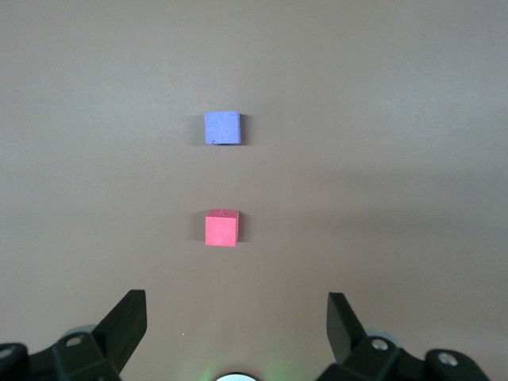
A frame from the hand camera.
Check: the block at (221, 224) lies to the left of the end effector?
yep
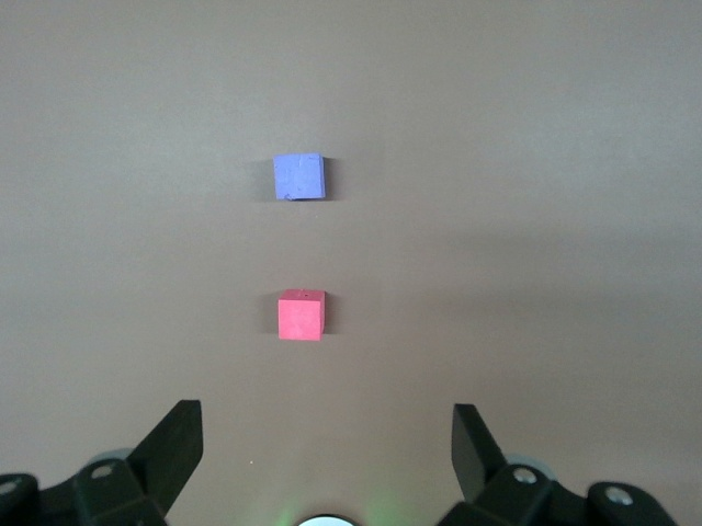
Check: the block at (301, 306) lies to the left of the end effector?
yep
